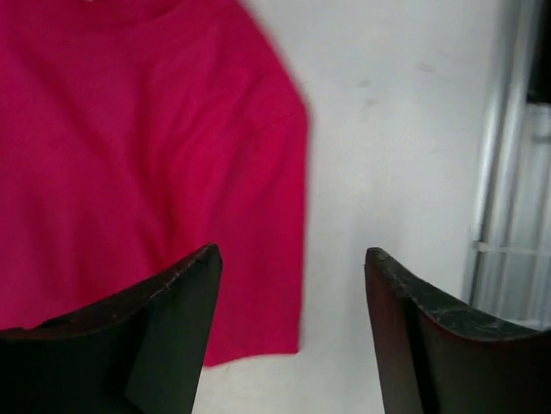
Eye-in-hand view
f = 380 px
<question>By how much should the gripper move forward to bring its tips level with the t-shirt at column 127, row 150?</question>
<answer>around 142 millimeters</answer>
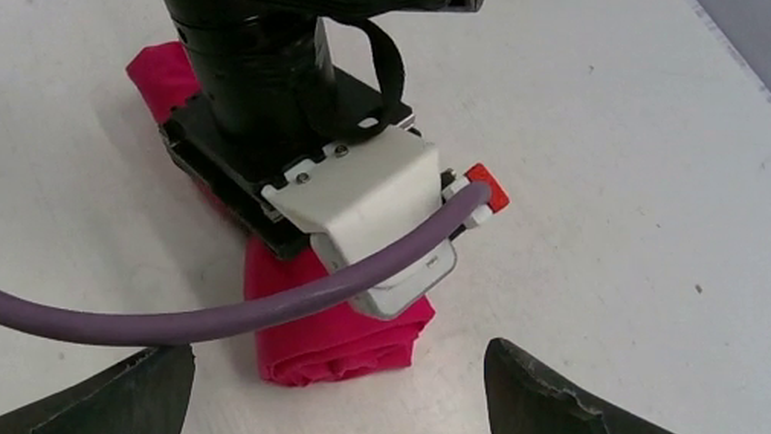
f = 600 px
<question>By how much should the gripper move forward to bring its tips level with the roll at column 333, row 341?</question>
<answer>around 86 millimeters</answer>
